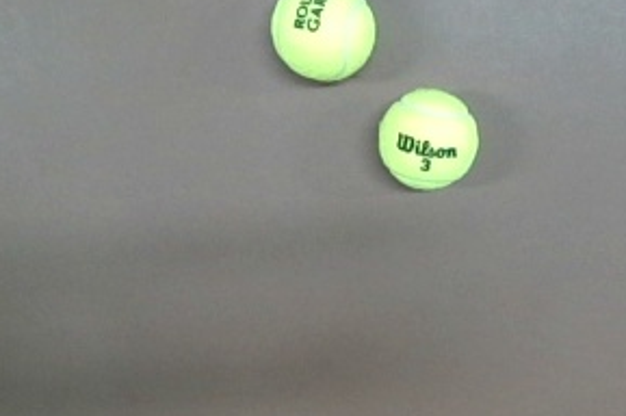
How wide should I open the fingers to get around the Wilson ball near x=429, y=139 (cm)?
6.8
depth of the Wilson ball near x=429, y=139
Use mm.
548
